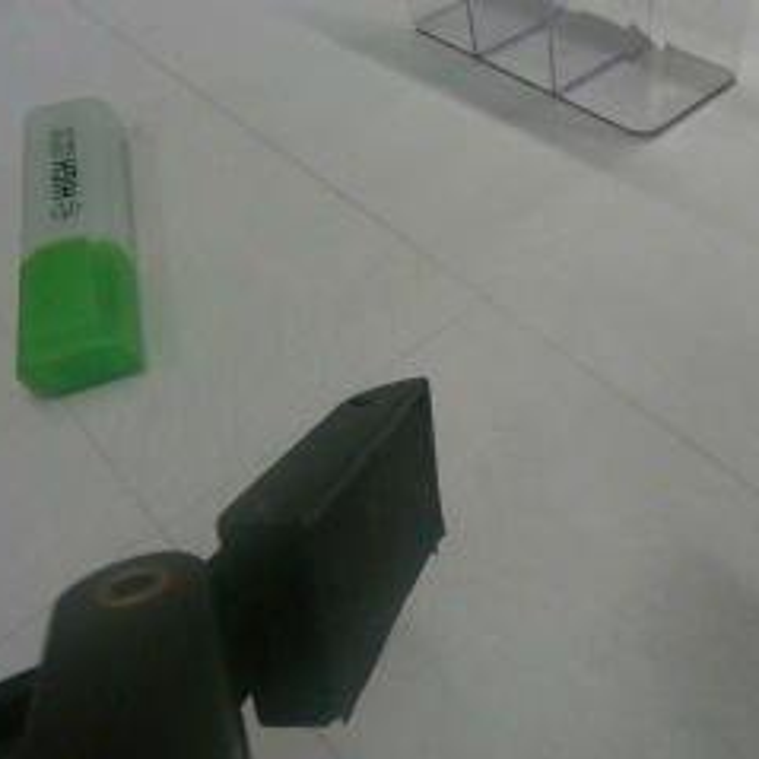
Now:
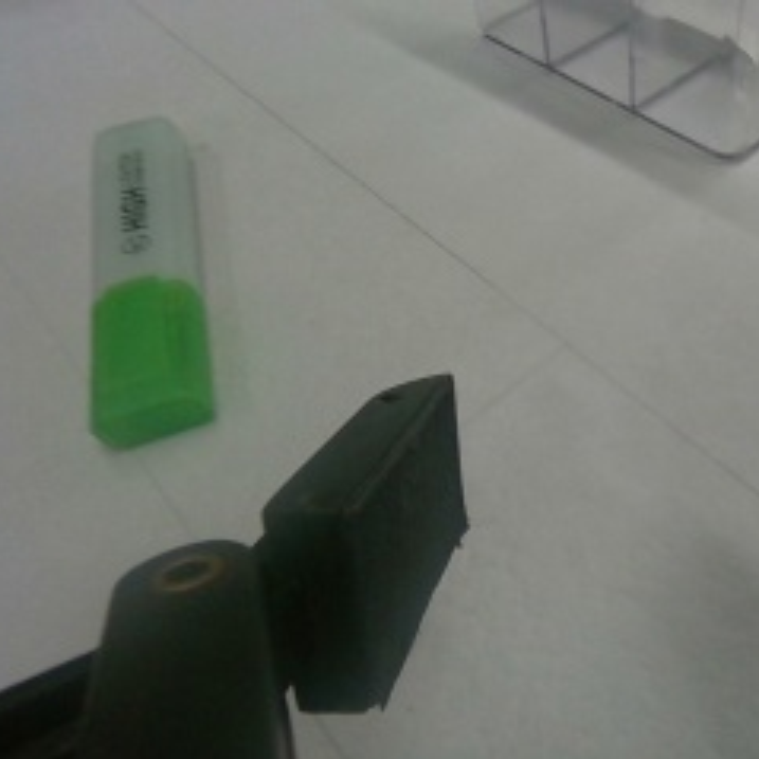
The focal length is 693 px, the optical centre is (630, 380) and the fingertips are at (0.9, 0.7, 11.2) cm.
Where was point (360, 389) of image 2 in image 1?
[289, 341]
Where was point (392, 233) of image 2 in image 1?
[322, 203]
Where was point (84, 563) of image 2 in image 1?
[8, 501]
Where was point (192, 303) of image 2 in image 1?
[122, 262]
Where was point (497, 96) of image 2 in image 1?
[426, 83]
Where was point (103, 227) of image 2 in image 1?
[33, 194]
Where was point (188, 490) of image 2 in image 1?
[116, 432]
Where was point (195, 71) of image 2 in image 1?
[131, 60]
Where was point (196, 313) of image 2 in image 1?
[126, 271]
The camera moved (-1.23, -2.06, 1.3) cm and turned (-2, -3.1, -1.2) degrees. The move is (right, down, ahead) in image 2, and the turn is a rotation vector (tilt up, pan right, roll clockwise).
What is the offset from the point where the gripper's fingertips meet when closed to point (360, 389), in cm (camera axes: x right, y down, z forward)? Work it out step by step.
In image 1: (289, 341)
Lens distortion: small
Corrected for the turn = (289, 341) rotated by (2, 3.1, 1.2) degrees = (335, 311)
Shift in y = 311 − 389 = -78 px
Pixels from centre = 311 − 380 = -69 px
Depth = (focal length × move down − pixels from centre × move ahead) ÷ shift = (693 × (-2.06) − (-69) × 1.3) ÷ (-78) = (-1427.58 − (-89.7)) ÷ (-78) = -1337.88 ÷ (-78) = 17.2 cm
Right of the camera = (x − centre x) × depth ÷ focal length = (360 − 630) × 17.2 ÷ 693 = -6.7 cm
Down from the camera = (y − centre y) × depth ÷ focal length = (389 − 380) × 17.2 ÷ 693 = 0.2 cm
From the fingertips = (right, down, depth) − fingertips = (-6.7, 0.2, 17.2) − (0.9, 0.7, 11.2) = (-7.6, -0.5, 6.0) cm
Would closing now pinch that exact spot? no
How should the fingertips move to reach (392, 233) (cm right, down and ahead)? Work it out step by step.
In image 1: (322, 203)
Lens distortion: small
Corrected for the turn = (322, 203) rotated by (2, 3.1, 1.2) degrees = (367, 175)
Shift in y = 175 − 233 = -58 px
Pixels from centre = 175 − 380 = -205 px
Depth = (focal length × move down − pixels from centre × move ahead) ÷ shift = (693 × (-2.06) − (-205) × 1.3) ÷ (-58) = (-1427.58 − (-266.5)) ÷ (-58) = -1161.08 ÷ (-58) = 20.0 cm
Right of the camera = (x − centre x) × depth ÷ focal length = (392 − 630) × 20.0 ÷ 693 = -6.9 cm
Down from the camera = (y − centre y) × depth ÷ focal length = (233 − 380) × 20.0 ÷ 693 = -4.2 cm
From the fingertips = (right, down, depth) − fingertips = (-6.9, -4.2, 20.0) − (0.9, 0.7, 11.2) = (-7.8, -4.9, 8.8) cm
Would closing now pinch that exact spot? no
